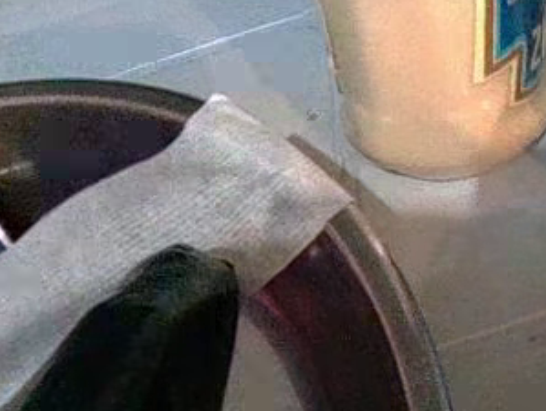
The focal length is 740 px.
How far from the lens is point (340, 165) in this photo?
0.168 m

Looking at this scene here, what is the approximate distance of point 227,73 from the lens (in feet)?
0.661

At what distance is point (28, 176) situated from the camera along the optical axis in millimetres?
163

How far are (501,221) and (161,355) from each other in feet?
0.300

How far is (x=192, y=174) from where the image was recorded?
13.2 centimetres

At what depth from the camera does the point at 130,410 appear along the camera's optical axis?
66 mm

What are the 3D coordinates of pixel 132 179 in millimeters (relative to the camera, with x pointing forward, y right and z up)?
(137, -24, 4)

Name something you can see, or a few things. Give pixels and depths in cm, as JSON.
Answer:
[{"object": "round dark metal bowl", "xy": [420, 400], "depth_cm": 9.0}]

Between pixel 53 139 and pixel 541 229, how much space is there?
9.9 centimetres

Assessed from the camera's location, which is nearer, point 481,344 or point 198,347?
point 198,347

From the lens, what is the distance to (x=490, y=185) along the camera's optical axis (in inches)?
5.91

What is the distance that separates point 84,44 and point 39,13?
3.0cm

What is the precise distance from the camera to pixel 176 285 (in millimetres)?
90

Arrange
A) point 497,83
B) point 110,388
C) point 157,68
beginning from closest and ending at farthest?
point 110,388
point 497,83
point 157,68

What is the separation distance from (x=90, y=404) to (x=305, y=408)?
69 mm

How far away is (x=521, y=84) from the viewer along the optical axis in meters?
0.120

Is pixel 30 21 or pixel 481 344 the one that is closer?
pixel 481 344

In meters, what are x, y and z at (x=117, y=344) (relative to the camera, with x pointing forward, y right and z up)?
(0.073, -0.014, -0.013)
